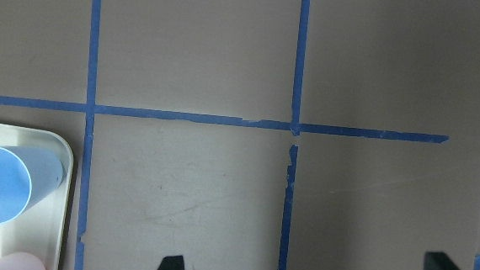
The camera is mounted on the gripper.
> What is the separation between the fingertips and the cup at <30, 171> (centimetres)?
32.5cm.
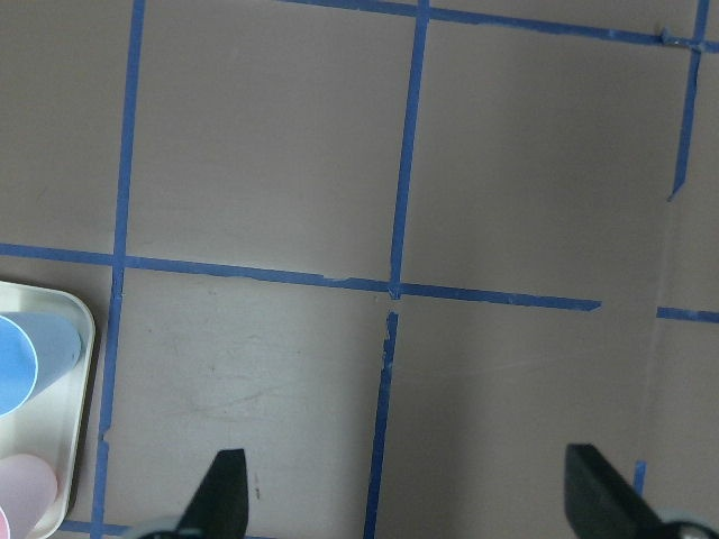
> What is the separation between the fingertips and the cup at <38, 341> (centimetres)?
32.7cm.
